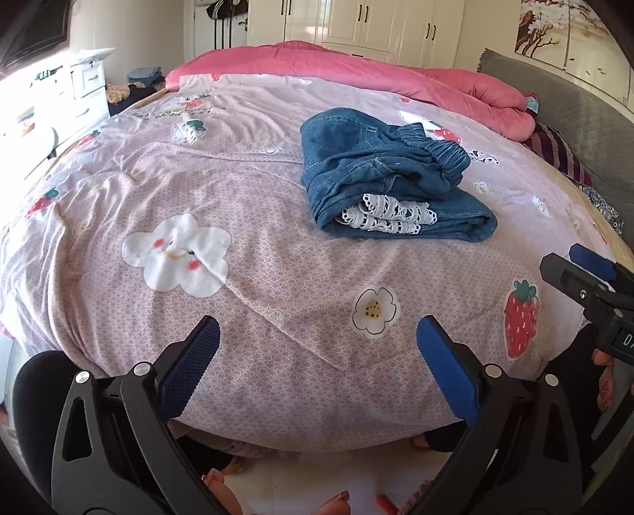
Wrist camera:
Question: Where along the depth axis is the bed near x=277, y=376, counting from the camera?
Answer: 0.132 m

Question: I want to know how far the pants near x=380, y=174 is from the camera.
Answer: 0.168 m

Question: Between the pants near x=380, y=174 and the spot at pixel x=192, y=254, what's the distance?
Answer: 0.153 m

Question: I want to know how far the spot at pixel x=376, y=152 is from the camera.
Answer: 0.183 m

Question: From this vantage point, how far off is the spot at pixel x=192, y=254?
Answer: 0.168 m

